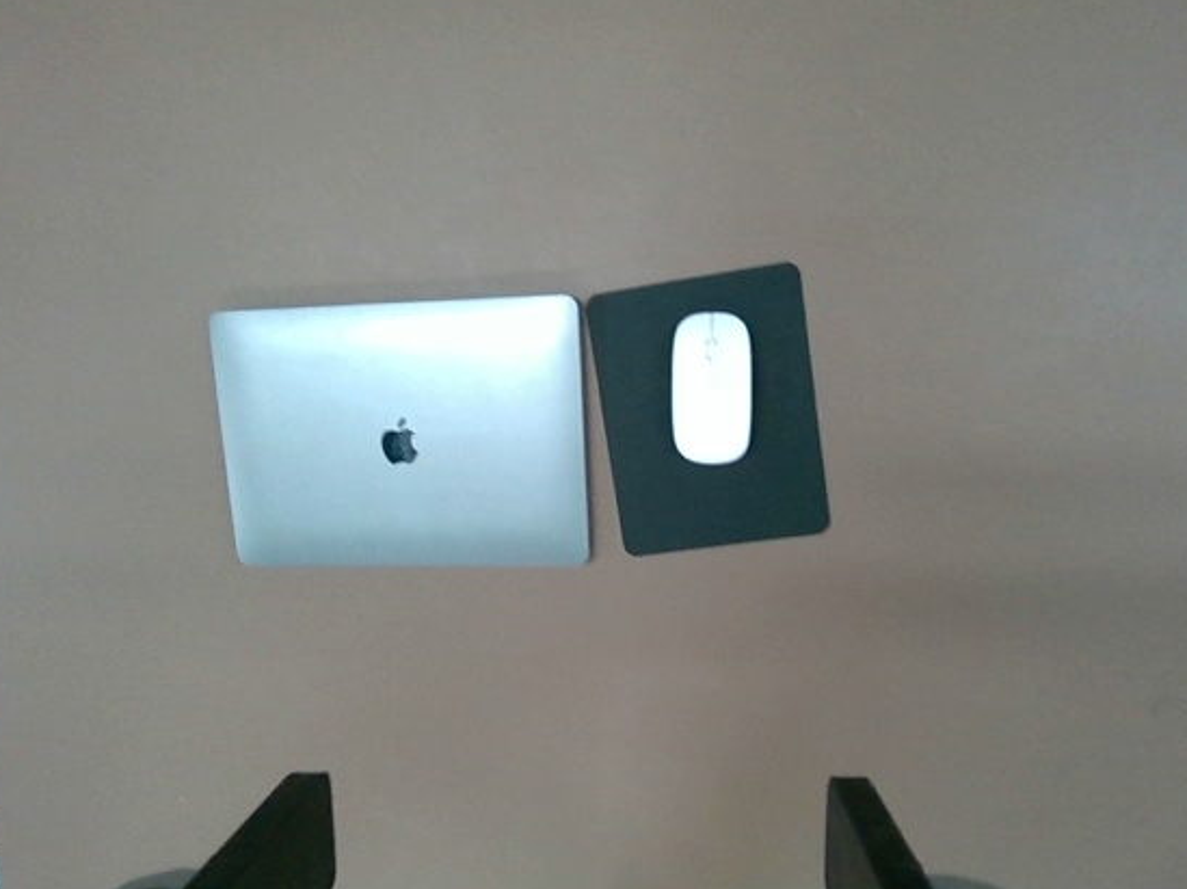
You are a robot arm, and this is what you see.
Query: Which horizontal direction in the image must a gripper holding the white mouse go to deliver it to the silver laptop, left or right?
Result: Left.
Query: Assuming the lens faces north, is the white mouse east or west of the silver laptop?
Result: East.
Query: If the silver laptop and the white mouse were each packed in a box cut exactly to size, which box would the silver laptop go into, the smaller box or the bigger box?
Result: The bigger box.
Query: If you could just squeeze the silver laptop through an opening, would the white mouse make it through that same opening?
Result: Yes.
